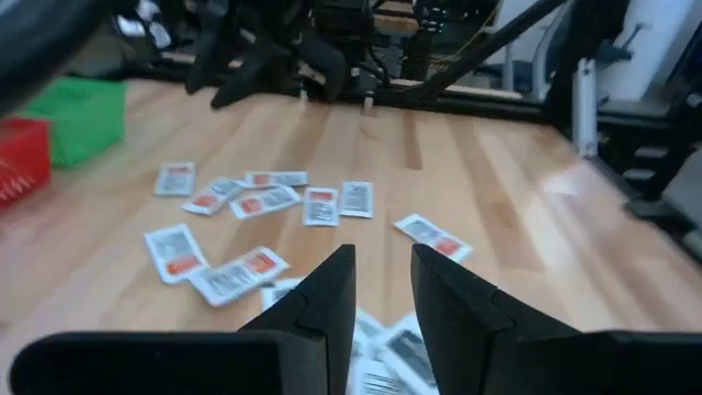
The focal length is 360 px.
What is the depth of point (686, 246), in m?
0.332
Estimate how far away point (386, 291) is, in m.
0.255
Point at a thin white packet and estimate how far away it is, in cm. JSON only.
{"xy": [171, 245], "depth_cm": 27.5}
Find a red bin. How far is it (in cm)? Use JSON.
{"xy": [25, 148], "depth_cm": 29.3}
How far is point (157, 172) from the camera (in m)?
0.362
